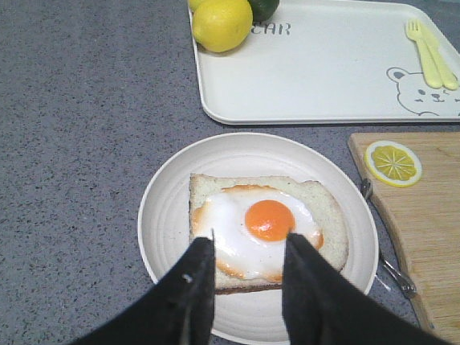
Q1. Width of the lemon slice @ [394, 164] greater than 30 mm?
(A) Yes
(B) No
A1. (A) Yes

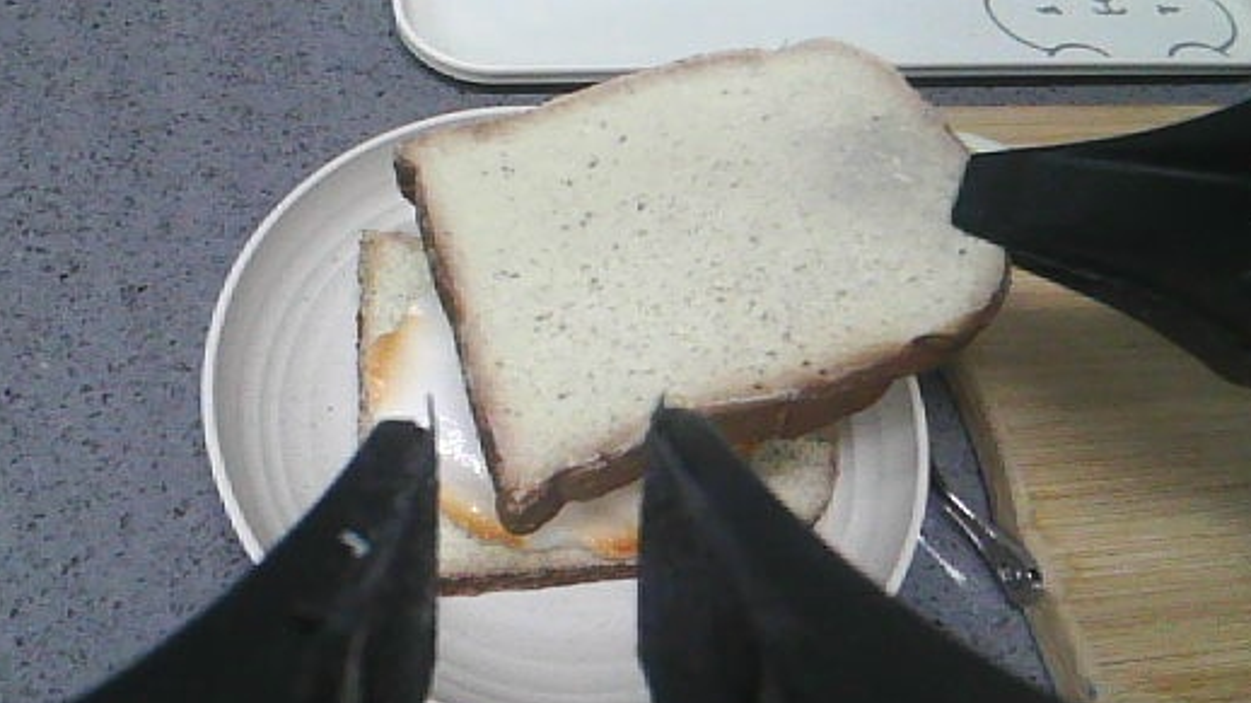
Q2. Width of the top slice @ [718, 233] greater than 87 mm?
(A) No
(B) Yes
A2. (B) Yes

